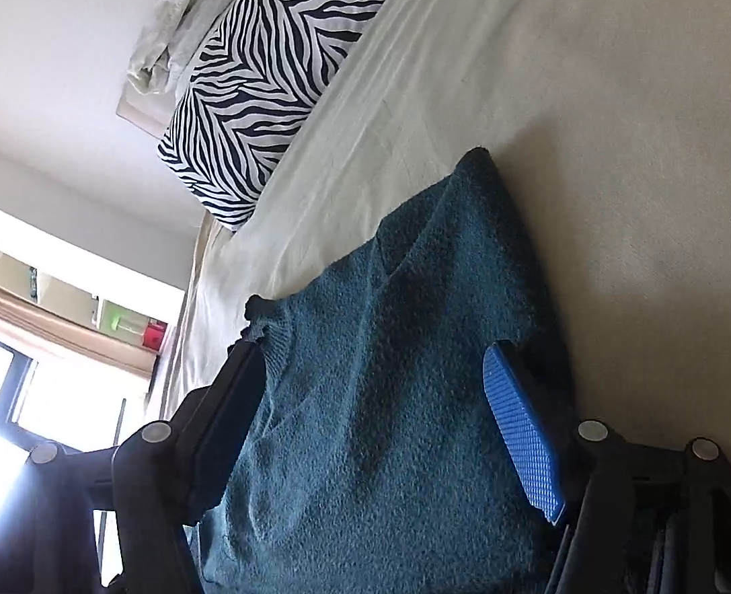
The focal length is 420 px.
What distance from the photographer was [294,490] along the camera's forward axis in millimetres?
210

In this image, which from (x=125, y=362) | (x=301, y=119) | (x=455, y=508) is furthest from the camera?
(x=125, y=362)

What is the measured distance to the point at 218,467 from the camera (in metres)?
0.081

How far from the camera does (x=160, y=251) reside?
203.4 centimetres

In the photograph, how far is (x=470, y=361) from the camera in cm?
13.2

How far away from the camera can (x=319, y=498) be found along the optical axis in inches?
7.19

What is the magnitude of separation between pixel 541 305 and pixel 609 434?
51 millimetres

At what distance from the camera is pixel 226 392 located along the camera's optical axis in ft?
0.306

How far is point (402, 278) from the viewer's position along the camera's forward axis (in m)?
0.171

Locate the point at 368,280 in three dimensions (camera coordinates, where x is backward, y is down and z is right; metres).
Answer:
(-0.210, -0.008, 0.002)

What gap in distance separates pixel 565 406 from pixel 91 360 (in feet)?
8.780

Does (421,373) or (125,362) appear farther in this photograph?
(125,362)

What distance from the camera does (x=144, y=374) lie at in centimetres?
228.2

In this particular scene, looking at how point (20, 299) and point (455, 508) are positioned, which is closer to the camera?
point (455, 508)

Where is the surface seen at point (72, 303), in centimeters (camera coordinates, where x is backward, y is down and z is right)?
(-215.3, 10.4, -183.5)

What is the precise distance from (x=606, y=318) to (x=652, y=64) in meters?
0.084

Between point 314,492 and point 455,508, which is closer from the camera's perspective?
point 455,508

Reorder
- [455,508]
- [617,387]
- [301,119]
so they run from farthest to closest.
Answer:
[301,119] > [455,508] > [617,387]

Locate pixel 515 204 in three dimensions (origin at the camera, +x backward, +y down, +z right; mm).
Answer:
(-143, -33, 55)

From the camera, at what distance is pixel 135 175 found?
6.078ft

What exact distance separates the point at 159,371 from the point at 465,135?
2133 millimetres

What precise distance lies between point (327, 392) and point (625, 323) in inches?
6.18

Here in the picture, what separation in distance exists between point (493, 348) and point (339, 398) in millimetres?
112
